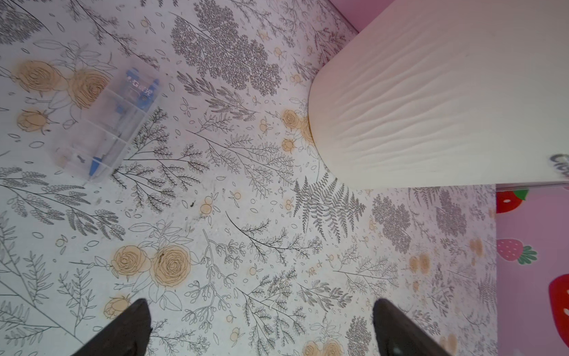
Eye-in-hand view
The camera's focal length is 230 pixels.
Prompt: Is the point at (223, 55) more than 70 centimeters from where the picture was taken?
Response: No

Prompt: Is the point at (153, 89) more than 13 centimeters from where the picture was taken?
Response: Yes

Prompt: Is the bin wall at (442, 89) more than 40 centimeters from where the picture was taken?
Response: No

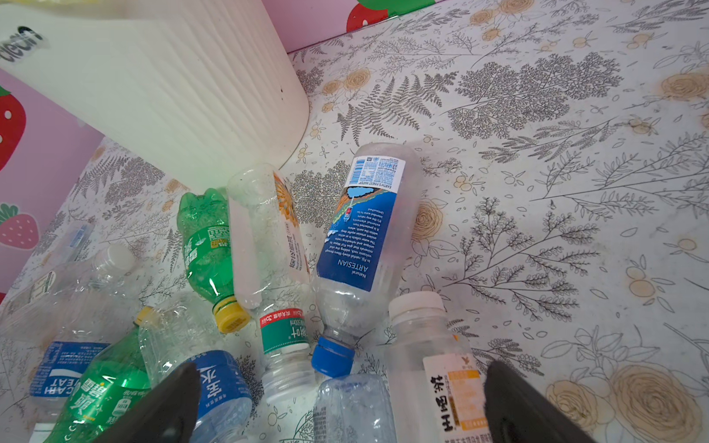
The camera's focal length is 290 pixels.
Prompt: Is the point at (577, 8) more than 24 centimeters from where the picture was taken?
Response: Yes

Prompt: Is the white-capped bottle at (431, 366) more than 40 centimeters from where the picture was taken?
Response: No

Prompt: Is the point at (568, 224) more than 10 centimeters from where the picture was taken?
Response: Yes

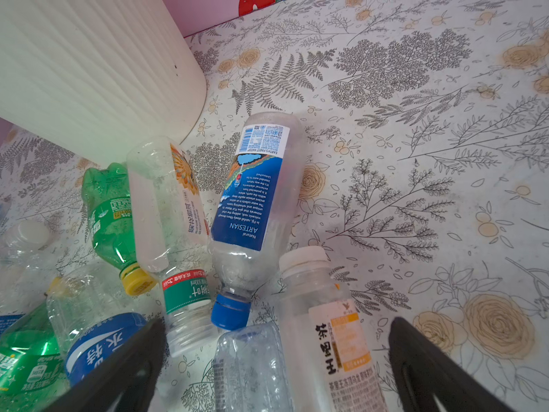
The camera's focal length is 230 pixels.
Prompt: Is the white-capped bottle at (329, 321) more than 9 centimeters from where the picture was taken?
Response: Yes

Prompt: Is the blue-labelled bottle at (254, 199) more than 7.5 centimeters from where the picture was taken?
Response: Yes

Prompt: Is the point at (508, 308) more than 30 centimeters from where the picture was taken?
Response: No

